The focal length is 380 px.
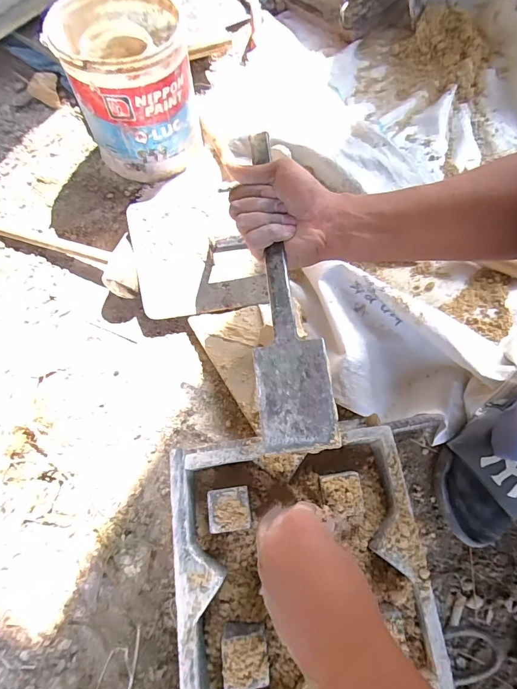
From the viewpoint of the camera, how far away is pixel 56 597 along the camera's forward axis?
0.46 m

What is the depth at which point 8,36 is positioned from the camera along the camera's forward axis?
75.3 cm

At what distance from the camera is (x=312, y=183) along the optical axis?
0.34m

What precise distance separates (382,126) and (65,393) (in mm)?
711

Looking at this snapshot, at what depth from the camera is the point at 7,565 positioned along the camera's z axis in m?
0.47

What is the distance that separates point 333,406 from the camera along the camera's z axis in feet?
1.02

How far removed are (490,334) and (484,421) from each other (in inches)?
5.82

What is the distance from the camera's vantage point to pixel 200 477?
1.363 feet

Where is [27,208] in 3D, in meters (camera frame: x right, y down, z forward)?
(-0.382, -0.225, 0.654)

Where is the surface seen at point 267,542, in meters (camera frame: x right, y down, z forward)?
(0.008, 0.147, 0.278)

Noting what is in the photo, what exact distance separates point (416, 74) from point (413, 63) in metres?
0.03

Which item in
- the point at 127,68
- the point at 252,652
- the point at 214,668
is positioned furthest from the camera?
the point at 127,68

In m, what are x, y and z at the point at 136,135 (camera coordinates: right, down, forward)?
(-0.179, -0.310, 0.576)

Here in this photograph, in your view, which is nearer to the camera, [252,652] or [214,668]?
[252,652]

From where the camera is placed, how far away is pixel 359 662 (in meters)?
0.22

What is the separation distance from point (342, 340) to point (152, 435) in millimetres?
286

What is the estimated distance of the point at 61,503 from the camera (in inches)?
19.34

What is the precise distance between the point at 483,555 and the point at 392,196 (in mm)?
449

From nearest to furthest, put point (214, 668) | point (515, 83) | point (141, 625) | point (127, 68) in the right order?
point (214, 668)
point (141, 625)
point (127, 68)
point (515, 83)

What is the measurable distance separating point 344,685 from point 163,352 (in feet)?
1.43

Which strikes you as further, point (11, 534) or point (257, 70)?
point (257, 70)

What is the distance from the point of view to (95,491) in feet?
1.62

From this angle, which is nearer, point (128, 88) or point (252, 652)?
point (252, 652)
